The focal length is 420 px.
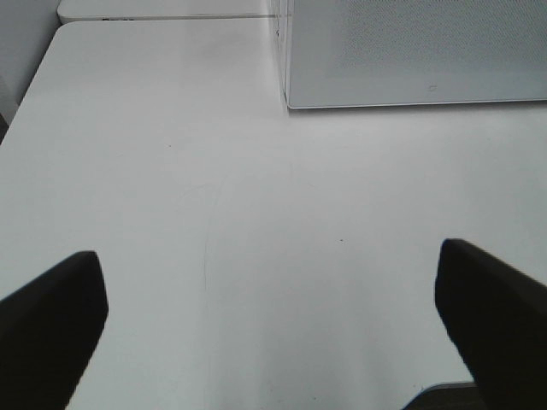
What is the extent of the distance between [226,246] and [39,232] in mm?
187

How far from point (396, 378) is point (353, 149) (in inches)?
10.02

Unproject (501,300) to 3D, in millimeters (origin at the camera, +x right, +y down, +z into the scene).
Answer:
(51, 25, 94)

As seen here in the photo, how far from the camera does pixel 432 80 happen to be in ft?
1.678

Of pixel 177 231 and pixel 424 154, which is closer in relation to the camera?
pixel 177 231

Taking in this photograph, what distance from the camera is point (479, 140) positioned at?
509 millimetres

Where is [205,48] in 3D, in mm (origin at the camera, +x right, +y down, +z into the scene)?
(-100, -208, 637)

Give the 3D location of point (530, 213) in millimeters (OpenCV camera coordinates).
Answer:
(266, 28, 440)

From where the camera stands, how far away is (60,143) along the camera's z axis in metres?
0.507

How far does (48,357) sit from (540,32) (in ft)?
1.820

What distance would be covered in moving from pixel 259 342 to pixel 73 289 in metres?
0.276

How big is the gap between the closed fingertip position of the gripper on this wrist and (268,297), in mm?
269

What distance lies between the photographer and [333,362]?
1.132 ft

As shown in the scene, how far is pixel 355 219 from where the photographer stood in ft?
1.428

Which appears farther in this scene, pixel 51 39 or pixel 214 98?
pixel 51 39

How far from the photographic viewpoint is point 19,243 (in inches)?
16.45

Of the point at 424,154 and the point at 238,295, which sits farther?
the point at 424,154

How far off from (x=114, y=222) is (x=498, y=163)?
428mm

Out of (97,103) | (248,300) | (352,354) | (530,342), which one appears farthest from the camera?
(97,103)

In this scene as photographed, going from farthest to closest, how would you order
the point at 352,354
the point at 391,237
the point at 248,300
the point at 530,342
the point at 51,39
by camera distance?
the point at 51,39, the point at 391,237, the point at 248,300, the point at 352,354, the point at 530,342

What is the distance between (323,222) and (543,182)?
0.250 metres

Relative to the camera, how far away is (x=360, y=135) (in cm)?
51.6

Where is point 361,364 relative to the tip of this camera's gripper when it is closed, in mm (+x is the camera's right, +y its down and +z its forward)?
(72, 113, 224)

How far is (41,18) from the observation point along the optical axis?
639mm

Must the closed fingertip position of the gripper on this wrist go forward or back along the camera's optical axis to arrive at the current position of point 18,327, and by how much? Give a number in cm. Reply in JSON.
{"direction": "back", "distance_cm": 3.9}

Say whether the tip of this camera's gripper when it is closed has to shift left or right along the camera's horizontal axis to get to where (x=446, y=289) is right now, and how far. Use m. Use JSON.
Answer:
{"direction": "right", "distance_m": 0.048}

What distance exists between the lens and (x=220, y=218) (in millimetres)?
437
